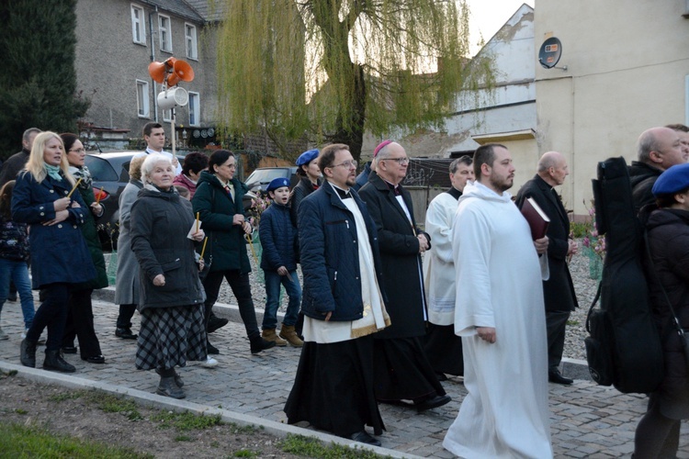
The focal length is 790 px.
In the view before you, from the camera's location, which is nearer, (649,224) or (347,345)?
(649,224)

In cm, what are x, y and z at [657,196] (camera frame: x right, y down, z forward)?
(175, -18, 443)

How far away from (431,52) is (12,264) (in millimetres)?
14725

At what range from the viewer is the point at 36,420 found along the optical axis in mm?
5531

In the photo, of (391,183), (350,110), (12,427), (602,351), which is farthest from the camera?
(350,110)

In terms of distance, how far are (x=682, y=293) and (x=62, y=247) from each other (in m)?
5.09

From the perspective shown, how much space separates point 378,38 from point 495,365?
1666 cm

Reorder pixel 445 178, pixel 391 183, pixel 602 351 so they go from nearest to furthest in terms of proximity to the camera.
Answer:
1. pixel 602 351
2. pixel 391 183
3. pixel 445 178

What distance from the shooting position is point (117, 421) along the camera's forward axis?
219 inches

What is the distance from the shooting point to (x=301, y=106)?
2034cm

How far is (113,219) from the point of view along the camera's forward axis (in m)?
14.1

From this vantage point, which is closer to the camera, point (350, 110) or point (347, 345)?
point (347, 345)

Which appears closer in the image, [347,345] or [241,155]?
[347,345]

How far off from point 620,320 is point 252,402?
3.17 m

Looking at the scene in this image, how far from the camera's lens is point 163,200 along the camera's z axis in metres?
6.43

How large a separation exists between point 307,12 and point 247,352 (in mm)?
14235

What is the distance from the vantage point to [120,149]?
2591 cm

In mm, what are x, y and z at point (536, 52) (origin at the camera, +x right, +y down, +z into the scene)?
(5287, -4881, 21828)

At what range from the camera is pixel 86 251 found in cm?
718

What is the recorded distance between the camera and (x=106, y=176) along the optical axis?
581 inches

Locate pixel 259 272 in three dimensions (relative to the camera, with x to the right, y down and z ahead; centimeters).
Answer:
(-132, 66, 1224)

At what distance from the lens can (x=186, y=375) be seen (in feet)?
23.5

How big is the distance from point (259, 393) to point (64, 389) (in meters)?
1.55
